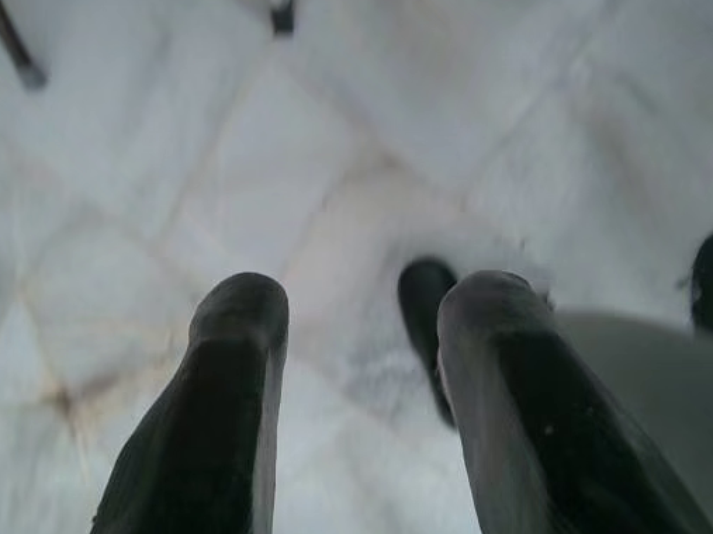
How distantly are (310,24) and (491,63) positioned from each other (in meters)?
0.195

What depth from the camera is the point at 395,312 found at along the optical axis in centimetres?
61.8

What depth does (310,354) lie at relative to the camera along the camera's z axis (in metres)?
0.624

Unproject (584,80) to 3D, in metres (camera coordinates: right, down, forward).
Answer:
(0.234, -0.191, 0.600)

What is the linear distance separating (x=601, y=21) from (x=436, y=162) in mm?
216

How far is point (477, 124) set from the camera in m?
0.606

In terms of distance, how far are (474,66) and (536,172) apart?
0.418 feet

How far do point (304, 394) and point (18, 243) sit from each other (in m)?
0.375

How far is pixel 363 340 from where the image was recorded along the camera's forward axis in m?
0.620

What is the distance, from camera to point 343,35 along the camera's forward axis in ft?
1.985

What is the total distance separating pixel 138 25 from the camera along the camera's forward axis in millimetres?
614

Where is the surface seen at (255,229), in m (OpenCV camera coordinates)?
(-0.111, -0.040, 0.621)

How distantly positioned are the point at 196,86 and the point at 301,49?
122 millimetres

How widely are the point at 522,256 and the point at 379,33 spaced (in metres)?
0.280

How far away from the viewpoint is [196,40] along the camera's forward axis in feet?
2.006

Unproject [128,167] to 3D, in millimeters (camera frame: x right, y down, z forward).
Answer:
(-255, -111, 624)

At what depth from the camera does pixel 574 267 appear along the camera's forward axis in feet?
1.997

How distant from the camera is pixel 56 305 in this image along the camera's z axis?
0.637 m
